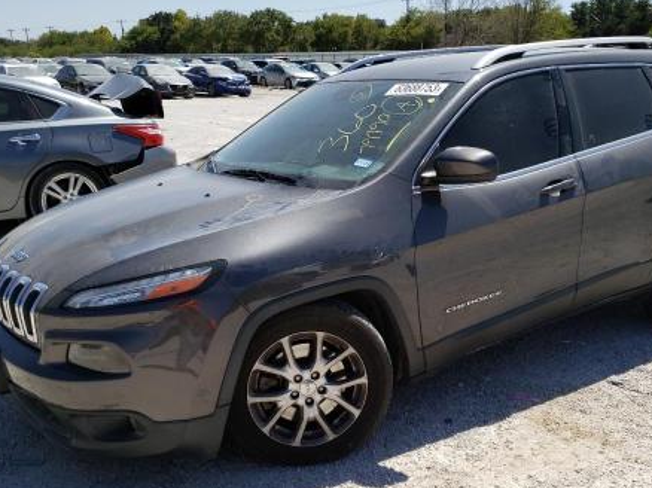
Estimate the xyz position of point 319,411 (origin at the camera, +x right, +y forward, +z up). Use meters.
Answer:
(-0.03, 3.15, -0.71)

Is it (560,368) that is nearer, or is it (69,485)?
(69,485)

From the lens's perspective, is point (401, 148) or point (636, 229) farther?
point (636, 229)

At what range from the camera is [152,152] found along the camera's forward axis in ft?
25.5

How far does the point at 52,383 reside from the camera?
2866 mm

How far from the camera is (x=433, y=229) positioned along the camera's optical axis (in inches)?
131

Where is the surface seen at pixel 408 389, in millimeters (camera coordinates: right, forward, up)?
(442, 3969, -776)

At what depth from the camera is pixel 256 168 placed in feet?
12.6

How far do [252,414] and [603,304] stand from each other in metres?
2.22

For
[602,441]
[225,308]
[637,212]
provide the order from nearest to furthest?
[225,308]
[602,441]
[637,212]

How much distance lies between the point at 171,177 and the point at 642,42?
296cm

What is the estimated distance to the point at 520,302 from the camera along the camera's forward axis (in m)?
3.69

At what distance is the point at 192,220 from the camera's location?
10.5ft

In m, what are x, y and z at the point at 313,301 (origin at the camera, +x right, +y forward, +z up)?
(-0.05, 3.06, -0.23)

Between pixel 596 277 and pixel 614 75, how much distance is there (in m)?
1.18

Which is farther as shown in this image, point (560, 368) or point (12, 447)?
point (560, 368)

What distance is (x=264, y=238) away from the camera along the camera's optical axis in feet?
9.87

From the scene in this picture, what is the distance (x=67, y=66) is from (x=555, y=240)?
3275cm

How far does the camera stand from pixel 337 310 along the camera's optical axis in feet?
10.1

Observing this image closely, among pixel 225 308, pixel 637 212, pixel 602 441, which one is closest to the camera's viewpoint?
pixel 225 308

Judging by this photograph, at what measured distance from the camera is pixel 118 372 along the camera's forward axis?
9.20ft

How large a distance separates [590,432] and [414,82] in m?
1.93

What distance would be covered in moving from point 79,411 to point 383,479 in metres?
1.24
